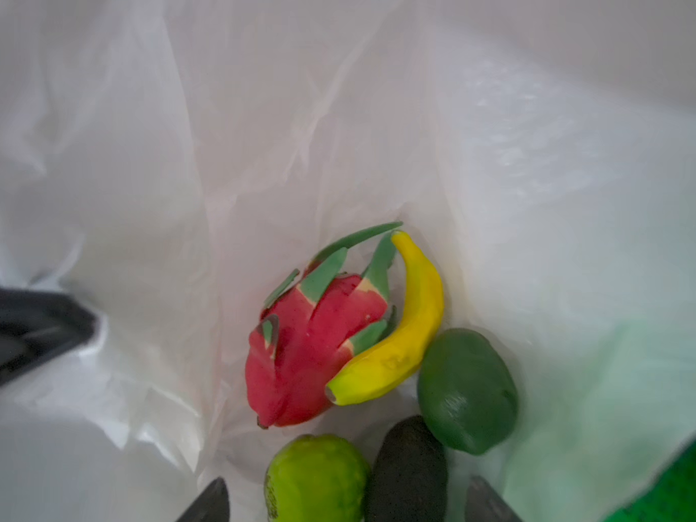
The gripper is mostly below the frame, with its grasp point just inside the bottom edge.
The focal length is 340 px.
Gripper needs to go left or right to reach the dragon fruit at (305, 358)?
It's left for the dragon fruit at (305, 358).

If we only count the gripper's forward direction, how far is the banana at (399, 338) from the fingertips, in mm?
Roughly 152 millimetres ahead of the tips.

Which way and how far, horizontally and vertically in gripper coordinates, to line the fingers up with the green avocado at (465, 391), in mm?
To line the gripper up with the green avocado at (465, 391) in its own frame, it should move 71 millimetres right and 53 millimetres down.

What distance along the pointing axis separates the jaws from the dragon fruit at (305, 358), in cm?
The dragon fruit at (305, 358) is 13.4 centimetres ahead.

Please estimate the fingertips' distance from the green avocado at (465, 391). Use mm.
About 137 millimetres from the green avocado at (465, 391).

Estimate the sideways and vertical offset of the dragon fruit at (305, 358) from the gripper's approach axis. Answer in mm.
To line the gripper up with the dragon fruit at (305, 358) in its own frame, it should move 32 millimetres left and 51 millimetres down.

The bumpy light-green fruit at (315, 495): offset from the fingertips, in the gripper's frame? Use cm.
Go 2.2 centimetres left, 11.0 centimetres down and 7.9 centimetres forward.

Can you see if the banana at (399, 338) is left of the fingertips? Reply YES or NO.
NO.

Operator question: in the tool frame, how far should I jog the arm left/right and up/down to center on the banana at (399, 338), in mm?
The alignment correction needed for the banana at (399, 338) in the end effector's frame is 36 millimetres right and 46 millimetres down.

